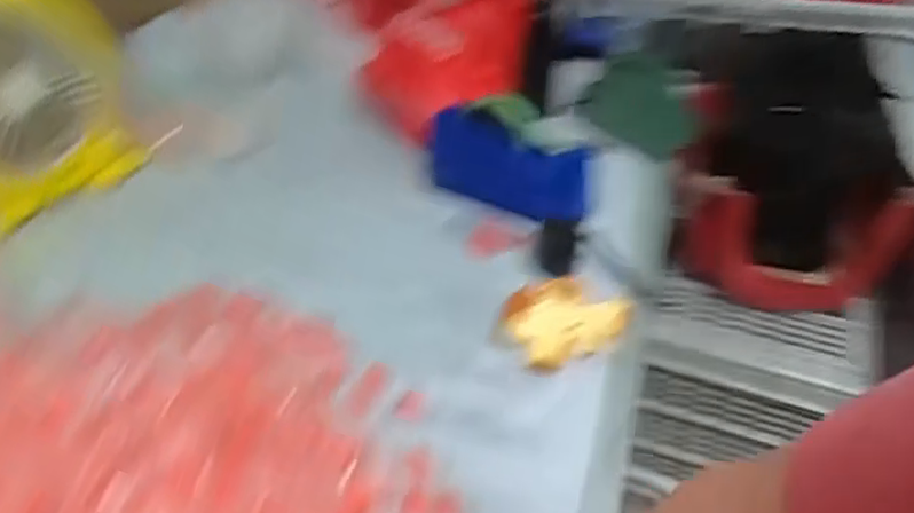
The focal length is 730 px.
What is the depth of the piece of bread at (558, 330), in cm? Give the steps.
Edge pixels: (499, 323), (628, 323)
Actual span ≈ 12.1 cm
Span in the image = 628 - 499 = 129 px
Depth = focal length * actual span / span in the image = 730 * 12.1 / 129 = 68.5 cm
